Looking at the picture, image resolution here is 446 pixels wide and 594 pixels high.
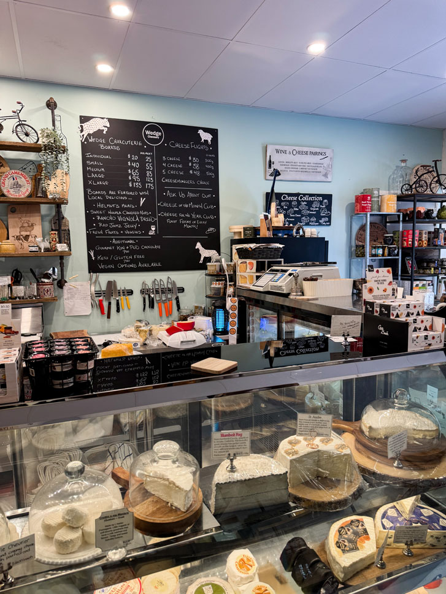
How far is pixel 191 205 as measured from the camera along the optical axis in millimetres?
4664

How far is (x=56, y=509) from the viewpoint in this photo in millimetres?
1066

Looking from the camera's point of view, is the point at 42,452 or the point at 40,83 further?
the point at 40,83

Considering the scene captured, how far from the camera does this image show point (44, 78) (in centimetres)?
389

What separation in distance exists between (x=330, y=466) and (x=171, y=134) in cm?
399

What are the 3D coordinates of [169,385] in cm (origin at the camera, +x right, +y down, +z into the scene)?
(-17, 28, 131)

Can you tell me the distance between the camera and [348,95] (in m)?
4.52

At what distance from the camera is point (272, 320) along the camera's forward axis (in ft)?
10.7

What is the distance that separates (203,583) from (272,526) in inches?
9.7

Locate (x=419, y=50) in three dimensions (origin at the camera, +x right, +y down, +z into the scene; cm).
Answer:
(165, -207, 349)

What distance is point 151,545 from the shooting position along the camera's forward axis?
108 centimetres

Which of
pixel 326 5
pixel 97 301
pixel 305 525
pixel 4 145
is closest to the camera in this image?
pixel 305 525

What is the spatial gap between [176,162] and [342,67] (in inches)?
73.8

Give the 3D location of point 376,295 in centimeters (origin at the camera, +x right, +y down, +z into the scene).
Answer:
(76, -1, 206)

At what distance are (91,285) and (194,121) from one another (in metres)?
2.12

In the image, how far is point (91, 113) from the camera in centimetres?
417

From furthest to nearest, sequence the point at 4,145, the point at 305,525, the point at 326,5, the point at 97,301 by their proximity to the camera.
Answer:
the point at 97,301
the point at 4,145
the point at 326,5
the point at 305,525

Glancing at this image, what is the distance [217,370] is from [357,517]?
2.12 ft

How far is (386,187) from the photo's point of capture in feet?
18.6

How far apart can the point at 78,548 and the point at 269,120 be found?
487 centimetres

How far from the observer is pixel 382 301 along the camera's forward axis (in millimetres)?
1952

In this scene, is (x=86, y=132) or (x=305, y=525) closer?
(x=305, y=525)

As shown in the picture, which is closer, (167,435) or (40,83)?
(167,435)
